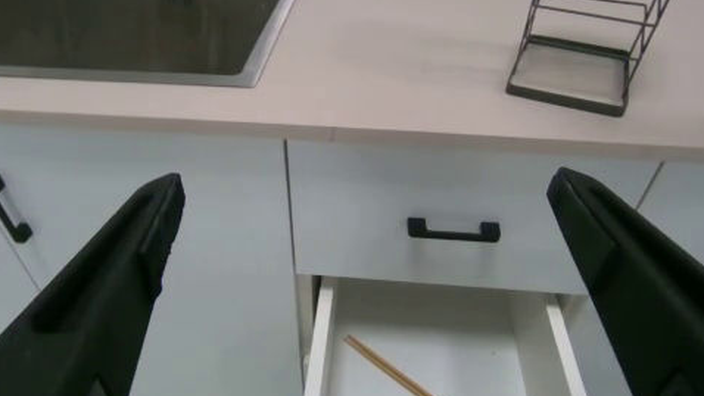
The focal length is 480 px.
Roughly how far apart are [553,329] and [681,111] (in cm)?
28.3

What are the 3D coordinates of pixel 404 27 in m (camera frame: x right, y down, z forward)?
(0.069, -0.221, 0.644)

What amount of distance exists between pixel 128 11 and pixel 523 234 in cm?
71.2

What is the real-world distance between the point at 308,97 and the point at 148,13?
0.483 metres

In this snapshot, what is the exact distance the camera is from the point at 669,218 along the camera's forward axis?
1.699ft

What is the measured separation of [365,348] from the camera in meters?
0.706

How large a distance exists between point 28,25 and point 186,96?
1.811 ft

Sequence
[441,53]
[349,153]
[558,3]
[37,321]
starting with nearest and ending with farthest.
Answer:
[37,321] → [349,153] → [441,53] → [558,3]

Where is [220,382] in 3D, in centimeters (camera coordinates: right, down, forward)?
(-21.0, 29.6, 76.7)

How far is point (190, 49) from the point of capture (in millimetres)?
836

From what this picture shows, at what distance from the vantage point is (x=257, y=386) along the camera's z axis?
0.770 metres

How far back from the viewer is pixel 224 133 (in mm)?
461

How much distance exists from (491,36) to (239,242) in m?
0.402

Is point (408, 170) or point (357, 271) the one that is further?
point (357, 271)

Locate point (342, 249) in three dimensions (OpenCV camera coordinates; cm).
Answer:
(-1.0, 6.1, 56.9)

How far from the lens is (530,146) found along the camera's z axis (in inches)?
17.88

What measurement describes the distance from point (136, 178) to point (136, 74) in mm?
112

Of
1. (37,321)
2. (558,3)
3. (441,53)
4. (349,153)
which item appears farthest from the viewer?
(558,3)

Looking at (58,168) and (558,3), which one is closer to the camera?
(58,168)

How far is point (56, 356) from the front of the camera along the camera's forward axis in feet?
0.236

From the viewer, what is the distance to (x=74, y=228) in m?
0.575

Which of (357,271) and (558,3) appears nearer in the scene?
(357,271)

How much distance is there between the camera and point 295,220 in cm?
54.3
